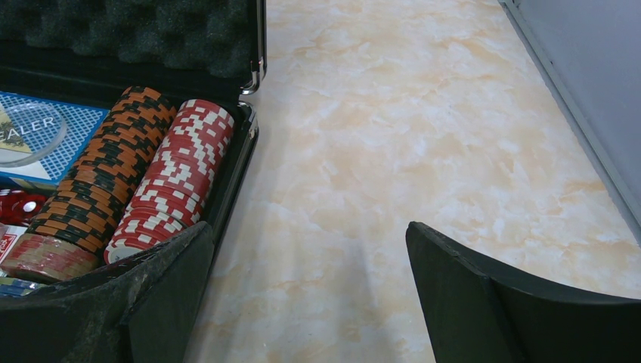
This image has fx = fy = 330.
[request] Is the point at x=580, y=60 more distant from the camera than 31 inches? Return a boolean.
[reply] False
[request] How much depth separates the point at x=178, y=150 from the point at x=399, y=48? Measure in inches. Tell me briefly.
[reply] Around 5.5 inches deeper.
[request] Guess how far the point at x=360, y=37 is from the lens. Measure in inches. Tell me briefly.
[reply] 13.3 inches.
